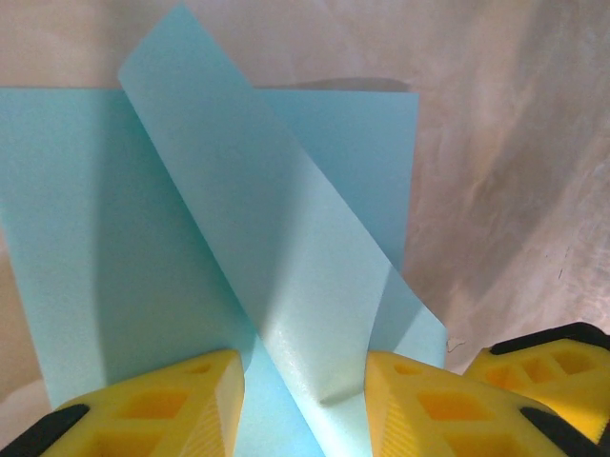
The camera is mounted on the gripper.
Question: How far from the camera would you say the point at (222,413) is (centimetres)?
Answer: around 7.7 centimetres

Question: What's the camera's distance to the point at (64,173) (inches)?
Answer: around 2.4 inches

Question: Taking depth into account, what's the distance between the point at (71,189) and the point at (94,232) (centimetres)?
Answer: around 0.8 centimetres

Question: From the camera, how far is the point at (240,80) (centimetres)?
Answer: around 6.8 centimetres

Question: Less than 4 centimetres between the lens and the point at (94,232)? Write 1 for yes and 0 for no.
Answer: 0

